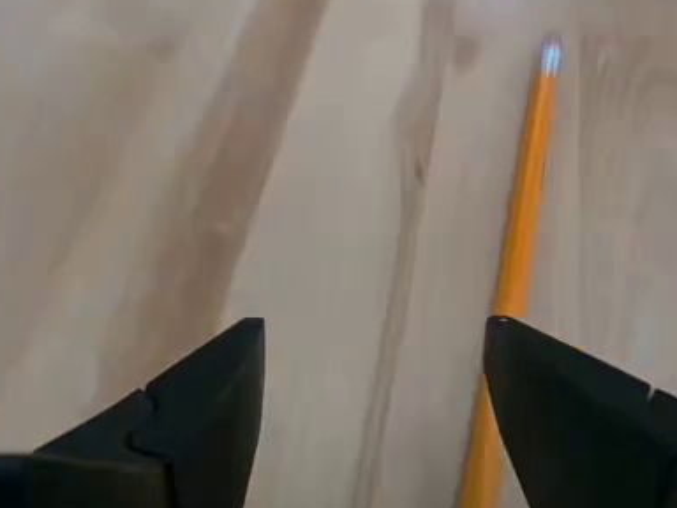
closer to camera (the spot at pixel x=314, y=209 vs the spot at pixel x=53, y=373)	the spot at pixel x=53, y=373
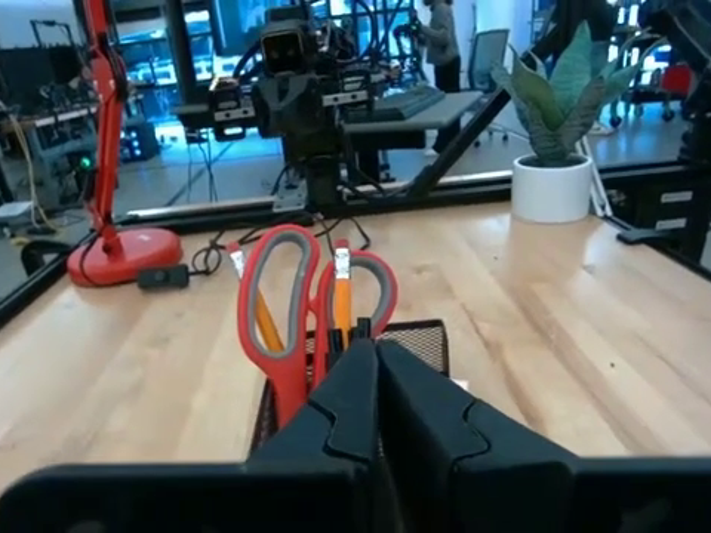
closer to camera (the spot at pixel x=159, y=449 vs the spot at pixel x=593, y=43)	the spot at pixel x=159, y=449
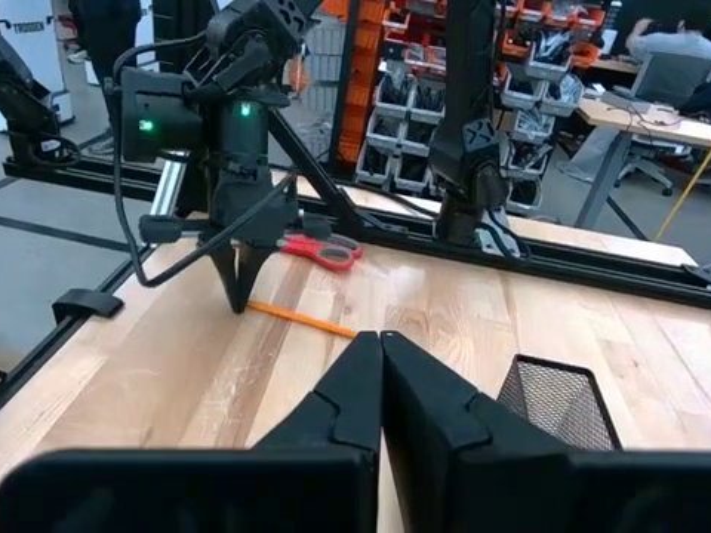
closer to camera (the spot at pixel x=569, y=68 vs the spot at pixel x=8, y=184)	the spot at pixel x=569, y=68
